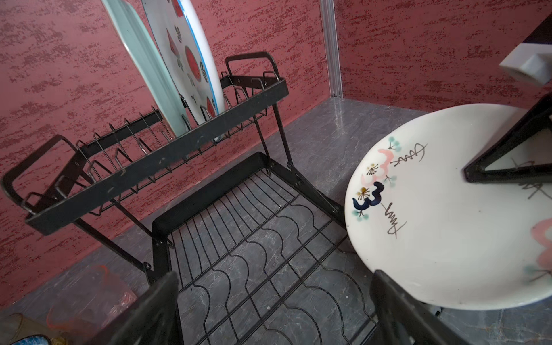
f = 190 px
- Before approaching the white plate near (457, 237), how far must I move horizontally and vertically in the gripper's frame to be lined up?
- 175 millimeters right and 47 millimeters down
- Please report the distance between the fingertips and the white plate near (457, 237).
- About 196 millimeters
